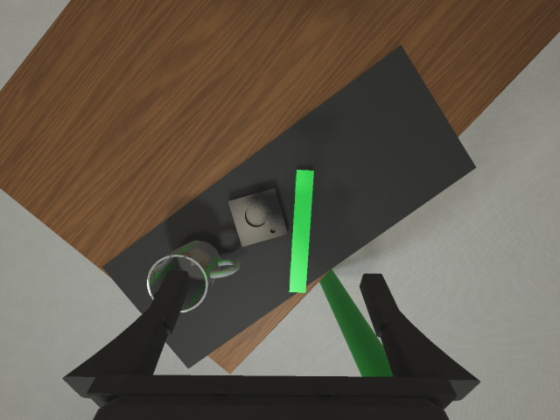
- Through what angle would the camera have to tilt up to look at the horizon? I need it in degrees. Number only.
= 84
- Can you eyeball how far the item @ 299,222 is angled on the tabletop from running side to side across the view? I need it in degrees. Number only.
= 87
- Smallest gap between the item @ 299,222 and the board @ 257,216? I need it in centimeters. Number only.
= 0.8
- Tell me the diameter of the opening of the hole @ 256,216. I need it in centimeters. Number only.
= 3.5
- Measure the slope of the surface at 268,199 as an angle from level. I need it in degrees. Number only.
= 0
